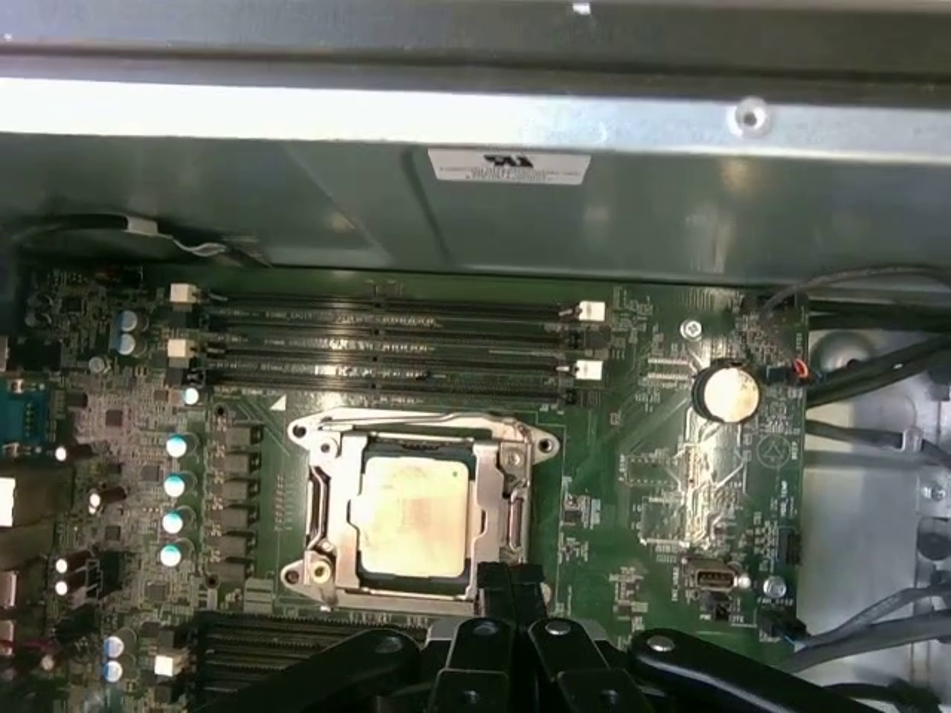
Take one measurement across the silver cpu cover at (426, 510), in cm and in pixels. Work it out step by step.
Real span ≈ 8.2 cm
Edges: (308, 505), (528, 516)
Span in the image = √((528 − 308)² + (516 − 505)²) = 220 px
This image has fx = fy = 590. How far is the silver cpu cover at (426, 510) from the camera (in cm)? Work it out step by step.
Depth = focal length × real span ÷ span in the image = 590 × 8.2 ÷ 220 = 22.0 cm
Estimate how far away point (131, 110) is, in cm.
7.8
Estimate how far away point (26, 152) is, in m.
0.13
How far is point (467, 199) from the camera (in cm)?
13.8
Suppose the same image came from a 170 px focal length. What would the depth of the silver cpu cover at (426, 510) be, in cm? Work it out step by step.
Depth = focal length × real span ÷ span in the image = 170 × 8.2 ÷ 220 = 6.3 cm
